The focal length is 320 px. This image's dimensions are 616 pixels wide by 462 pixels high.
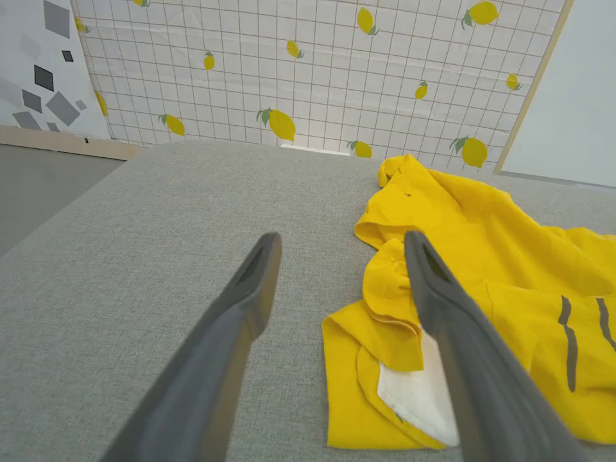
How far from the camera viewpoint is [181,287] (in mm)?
249

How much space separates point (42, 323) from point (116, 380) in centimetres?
8.2

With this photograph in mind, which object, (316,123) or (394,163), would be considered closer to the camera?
(394,163)

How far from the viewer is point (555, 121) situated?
0.955 meters

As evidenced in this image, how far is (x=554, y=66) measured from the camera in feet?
2.818

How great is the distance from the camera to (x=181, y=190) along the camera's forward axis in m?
0.357

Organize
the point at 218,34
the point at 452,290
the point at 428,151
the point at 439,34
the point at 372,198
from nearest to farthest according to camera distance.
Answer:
1. the point at 452,290
2. the point at 372,198
3. the point at 439,34
4. the point at 218,34
5. the point at 428,151

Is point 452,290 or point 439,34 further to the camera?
point 439,34

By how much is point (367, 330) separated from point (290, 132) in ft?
2.792

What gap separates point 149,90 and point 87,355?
96.3cm

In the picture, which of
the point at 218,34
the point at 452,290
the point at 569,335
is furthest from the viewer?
the point at 218,34

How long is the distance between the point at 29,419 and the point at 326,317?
7.09 inches

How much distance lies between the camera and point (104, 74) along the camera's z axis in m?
0.943

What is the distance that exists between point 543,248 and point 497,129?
0.749 metres

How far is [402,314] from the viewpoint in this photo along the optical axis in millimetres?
215

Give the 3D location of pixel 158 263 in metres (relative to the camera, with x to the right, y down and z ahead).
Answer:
(-0.124, 0.027, 0.269)

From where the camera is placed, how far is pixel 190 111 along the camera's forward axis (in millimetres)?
977

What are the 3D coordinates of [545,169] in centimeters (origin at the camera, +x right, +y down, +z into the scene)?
(86.9, -22.6, 106.2)

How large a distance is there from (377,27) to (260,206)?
2.226 feet

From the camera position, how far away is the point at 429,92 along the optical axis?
2.707 feet

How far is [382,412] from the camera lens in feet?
0.570

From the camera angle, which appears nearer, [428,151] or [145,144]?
[428,151]

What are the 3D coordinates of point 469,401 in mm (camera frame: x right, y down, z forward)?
(30, 32, 56)
